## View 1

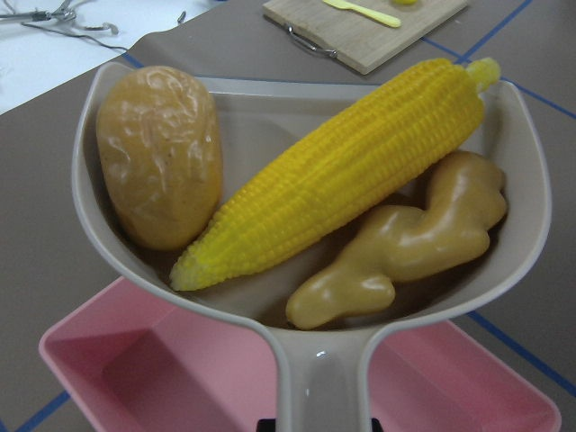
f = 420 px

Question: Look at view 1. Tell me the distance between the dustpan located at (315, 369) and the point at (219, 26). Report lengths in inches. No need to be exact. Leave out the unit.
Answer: 27

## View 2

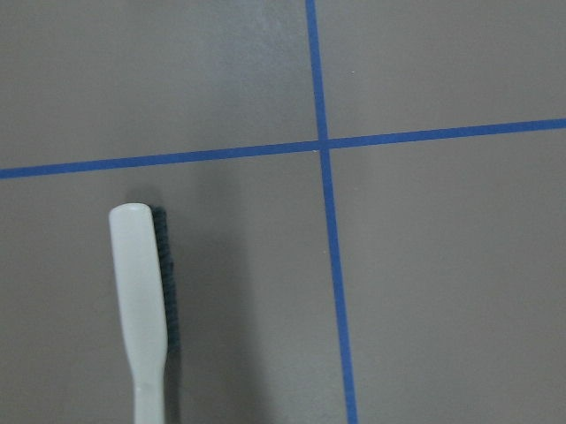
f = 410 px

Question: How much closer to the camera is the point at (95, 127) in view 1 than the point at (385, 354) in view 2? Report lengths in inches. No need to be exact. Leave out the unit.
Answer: 9

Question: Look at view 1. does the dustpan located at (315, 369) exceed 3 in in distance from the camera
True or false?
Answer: True.

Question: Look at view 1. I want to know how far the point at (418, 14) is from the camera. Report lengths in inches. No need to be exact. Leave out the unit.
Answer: 28

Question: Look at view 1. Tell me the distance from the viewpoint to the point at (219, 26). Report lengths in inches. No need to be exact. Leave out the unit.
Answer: 27

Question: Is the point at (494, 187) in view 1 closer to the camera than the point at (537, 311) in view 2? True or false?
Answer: True.

